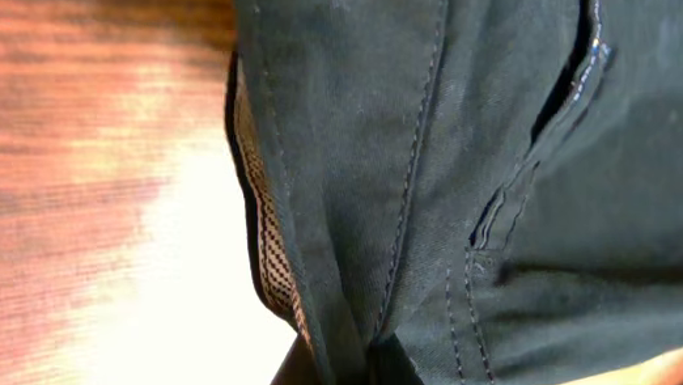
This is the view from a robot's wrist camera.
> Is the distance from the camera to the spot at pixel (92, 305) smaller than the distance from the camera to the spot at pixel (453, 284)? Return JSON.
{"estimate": true}
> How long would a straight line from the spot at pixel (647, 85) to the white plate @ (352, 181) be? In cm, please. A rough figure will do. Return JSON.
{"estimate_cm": null}
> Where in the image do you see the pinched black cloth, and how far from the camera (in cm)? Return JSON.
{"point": [518, 143], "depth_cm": 20}
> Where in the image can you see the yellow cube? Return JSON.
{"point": null}
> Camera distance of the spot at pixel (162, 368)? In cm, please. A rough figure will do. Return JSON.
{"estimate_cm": 18}
